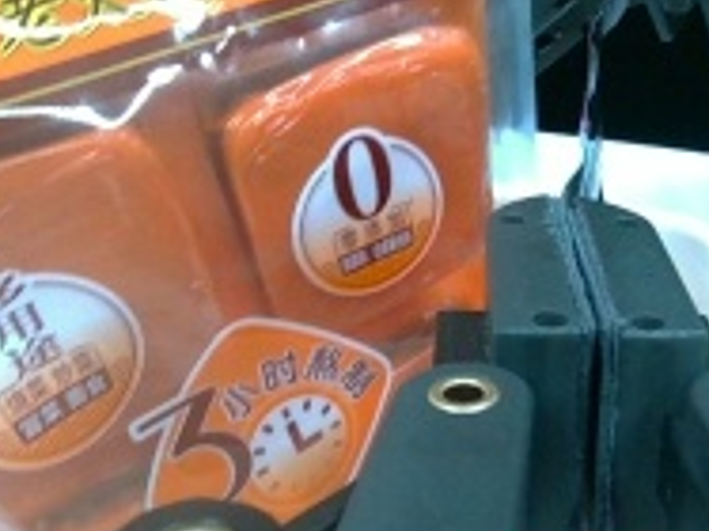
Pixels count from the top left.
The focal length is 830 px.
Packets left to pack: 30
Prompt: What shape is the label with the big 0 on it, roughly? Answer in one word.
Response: Round

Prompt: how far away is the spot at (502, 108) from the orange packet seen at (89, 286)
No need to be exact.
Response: Roughly 0.10 m.

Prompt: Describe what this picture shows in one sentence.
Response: A close-up of a shiny orange plastic packet with Chinese text, a 0 label and a clock graphic, next to dark gripper parts.

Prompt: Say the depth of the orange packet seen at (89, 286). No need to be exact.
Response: 0.15 m.

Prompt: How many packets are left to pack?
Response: There are 30 packets left to pack.

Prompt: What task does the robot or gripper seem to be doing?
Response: It seems to be handling or reaching for a packaged product, with its dark gripper right beside the packet.

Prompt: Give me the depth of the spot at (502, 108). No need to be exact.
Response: Roughly 0.19 m.

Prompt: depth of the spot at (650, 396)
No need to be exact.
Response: Close to 0.08 m.

